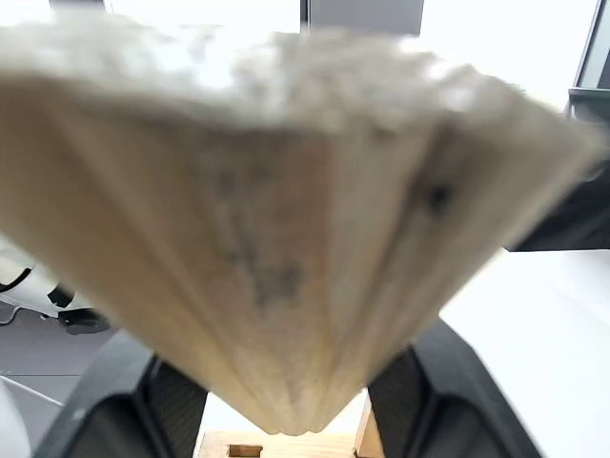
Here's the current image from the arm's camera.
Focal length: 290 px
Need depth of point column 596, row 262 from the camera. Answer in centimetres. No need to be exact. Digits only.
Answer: 63
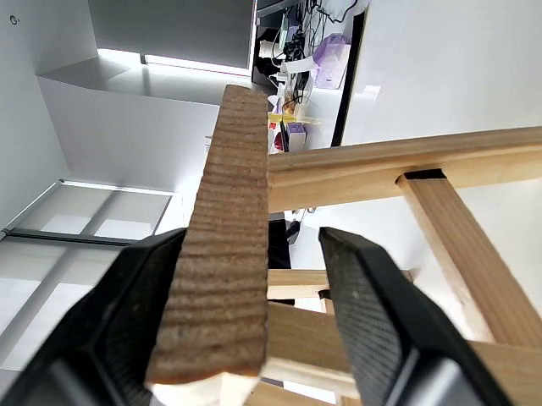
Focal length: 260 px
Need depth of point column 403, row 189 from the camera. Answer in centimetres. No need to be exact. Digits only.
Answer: 15
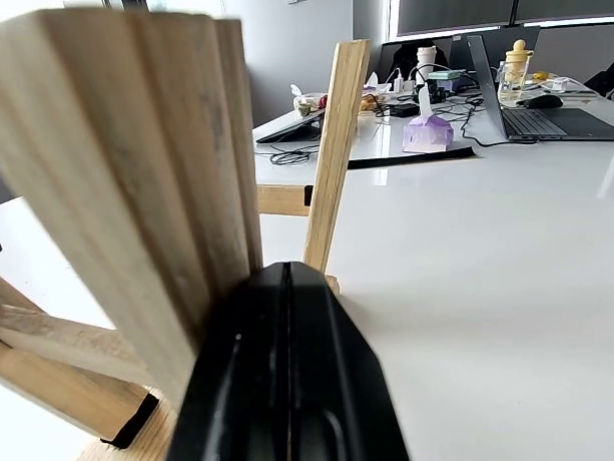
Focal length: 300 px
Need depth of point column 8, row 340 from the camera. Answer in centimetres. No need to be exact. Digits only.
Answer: 15
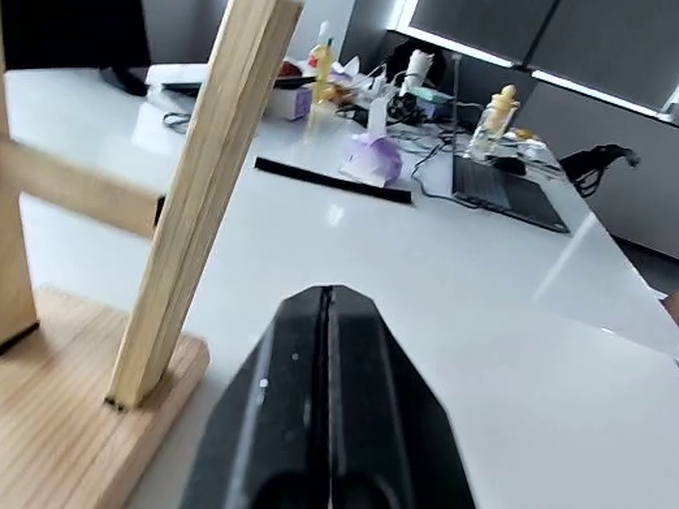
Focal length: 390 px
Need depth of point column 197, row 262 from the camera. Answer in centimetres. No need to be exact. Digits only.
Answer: 20
